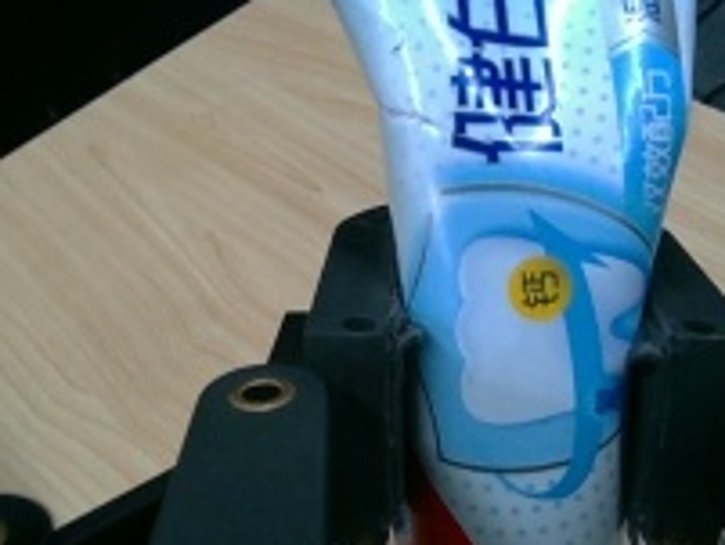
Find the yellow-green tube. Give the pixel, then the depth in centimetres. I can't tell, because I don't see any yellow-green tube.
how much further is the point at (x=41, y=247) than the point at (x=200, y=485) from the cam The point at (x=41, y=247) is farther from the camera than the point at (x=200, y=485) by 36.8cm.
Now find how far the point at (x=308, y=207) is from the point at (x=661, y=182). From the point at (x=661, y=182) to the point at (x=308, y=207) it is 34.3cm.
